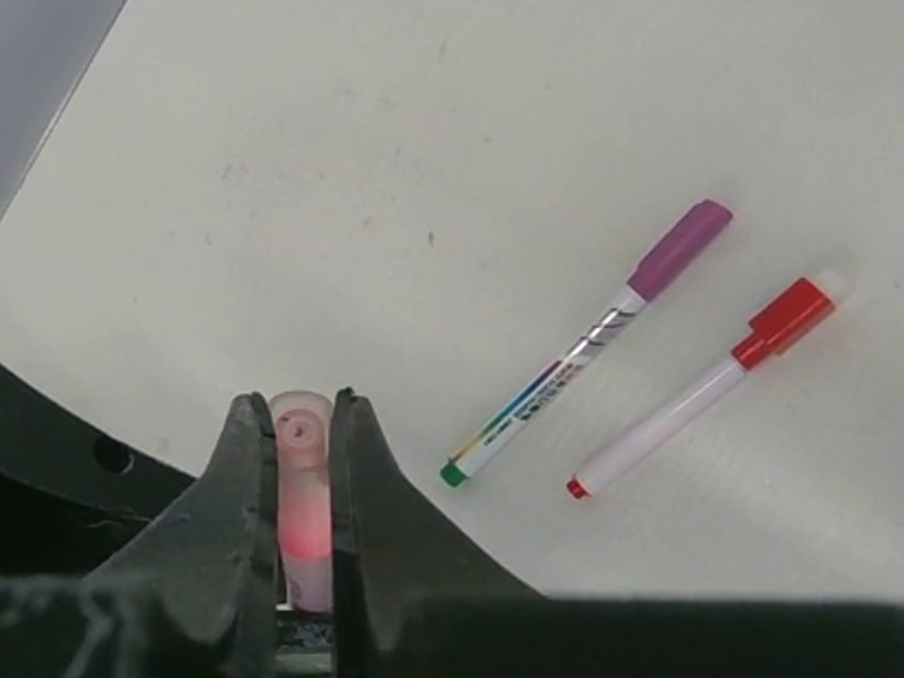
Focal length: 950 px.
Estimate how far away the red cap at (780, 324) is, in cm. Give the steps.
Actual span ≈ 3.3 cm
Opposite edges: (737, 361), (819, 291)
Apparent span = sqrt((819 - 737)^2 + (361 - 291)^2) = 108 px
Distance = focal length * actual span / apparent span = 950 * 3.3 / 108 = 29.0 cm
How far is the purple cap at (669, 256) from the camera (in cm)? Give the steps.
Actual span ≈ 4.1 cm
Opposite edges: (636, 292), (720, 203)
Apparent span = sqrt((720 - 636)^2 + (292 - 203)^2) = 122 px
Distance = focal length * actual span / apparent span = 950 * 4.1 / 122 = 31.9 cm
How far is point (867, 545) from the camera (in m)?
0.282
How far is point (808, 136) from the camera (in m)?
0.324
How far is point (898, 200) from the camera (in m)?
0.303
